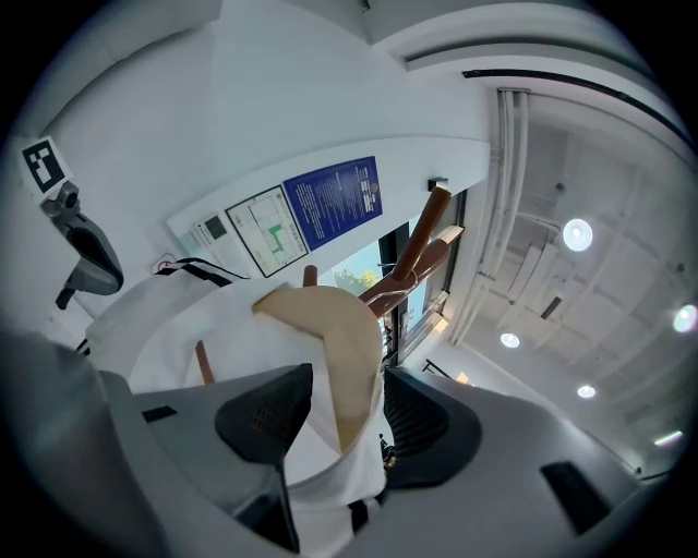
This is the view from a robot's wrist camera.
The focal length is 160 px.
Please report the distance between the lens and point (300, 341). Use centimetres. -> 9.1 centimetres.
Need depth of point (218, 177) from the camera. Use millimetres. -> 392 millimetres.
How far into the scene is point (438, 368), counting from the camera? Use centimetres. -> 444.9 centimetres.
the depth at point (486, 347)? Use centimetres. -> 397.0 centimetres.
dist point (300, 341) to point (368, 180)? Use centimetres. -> 79.1 centimetres.
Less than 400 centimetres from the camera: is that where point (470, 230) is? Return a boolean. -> True
